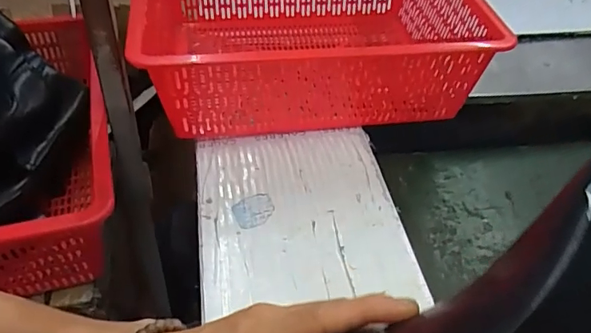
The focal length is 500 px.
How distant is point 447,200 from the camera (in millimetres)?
668

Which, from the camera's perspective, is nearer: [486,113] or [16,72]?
[16,72]

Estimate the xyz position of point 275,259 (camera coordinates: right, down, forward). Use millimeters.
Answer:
(-21, 102, 542)

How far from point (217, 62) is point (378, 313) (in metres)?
0.381

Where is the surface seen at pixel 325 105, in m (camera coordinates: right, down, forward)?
(0.043, -0.085, 0.690)

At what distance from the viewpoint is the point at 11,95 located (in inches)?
25.27

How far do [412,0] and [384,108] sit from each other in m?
0.281

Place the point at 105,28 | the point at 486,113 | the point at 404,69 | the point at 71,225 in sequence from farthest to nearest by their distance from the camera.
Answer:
the point at 486,113 > the point at 404,69 > the point at 105,28 > the point at 71,225

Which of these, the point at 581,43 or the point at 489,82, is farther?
the point at 581,43

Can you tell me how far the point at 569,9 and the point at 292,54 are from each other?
83.0 cm

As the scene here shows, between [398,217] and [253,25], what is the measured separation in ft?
1.563

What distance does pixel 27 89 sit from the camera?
65.5 centimetres

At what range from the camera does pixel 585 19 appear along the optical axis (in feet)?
3.679

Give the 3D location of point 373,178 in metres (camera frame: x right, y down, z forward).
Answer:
(0.100, 0.016, 0.627)

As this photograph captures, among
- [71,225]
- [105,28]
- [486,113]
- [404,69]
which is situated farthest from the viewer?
[486,113]

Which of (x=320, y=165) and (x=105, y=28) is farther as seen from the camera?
(x=320, y=165)

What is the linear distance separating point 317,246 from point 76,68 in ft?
1.878

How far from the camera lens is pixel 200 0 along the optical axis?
860 millimetres

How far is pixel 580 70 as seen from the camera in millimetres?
868

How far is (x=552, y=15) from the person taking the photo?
3.687 feet

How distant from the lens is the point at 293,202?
1.991 ft

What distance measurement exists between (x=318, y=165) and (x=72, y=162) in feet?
1.223

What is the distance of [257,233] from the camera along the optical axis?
1.869 ft
